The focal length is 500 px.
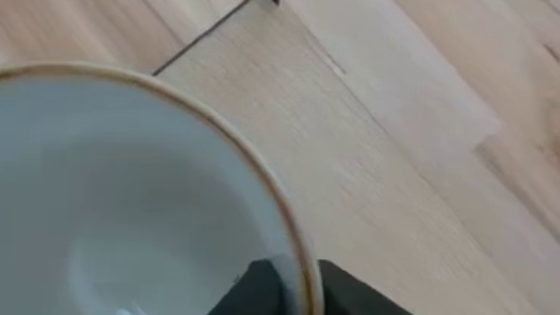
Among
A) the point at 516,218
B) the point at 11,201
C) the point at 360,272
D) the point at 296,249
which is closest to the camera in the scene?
the point at 296,249

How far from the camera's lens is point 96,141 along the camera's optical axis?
113 mm

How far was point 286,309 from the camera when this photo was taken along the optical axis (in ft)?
0.29

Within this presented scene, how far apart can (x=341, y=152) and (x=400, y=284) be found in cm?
5.9

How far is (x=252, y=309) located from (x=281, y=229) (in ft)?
0.07

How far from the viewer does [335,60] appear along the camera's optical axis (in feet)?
0.87

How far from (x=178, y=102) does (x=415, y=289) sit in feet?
0.48

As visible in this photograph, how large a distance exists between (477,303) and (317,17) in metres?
0.16

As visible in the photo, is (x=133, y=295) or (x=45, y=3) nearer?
(x=133, y=295)

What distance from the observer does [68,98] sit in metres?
0.10

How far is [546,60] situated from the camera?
10.68 inches

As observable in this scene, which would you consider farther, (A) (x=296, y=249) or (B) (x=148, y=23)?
(B) (x=148, y=23)

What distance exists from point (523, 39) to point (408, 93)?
67mm

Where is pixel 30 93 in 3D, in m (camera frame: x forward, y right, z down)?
(0.097, -0.050, -0.013)

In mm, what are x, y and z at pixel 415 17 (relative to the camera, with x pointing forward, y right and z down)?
(270, 69, -72)

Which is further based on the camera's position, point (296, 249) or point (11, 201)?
point (11, 201)

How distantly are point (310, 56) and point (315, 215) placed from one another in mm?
67

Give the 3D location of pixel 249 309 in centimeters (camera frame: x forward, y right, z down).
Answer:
(7.8, -0.5, 2.4)

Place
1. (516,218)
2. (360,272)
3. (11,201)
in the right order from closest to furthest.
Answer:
(11,201) < (360,272) < (516,218)

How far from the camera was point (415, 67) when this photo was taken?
267 mm

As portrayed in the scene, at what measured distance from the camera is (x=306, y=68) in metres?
0.22

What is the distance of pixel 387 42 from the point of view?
0.878 feet

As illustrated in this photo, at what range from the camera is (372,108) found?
26.2 centimetres
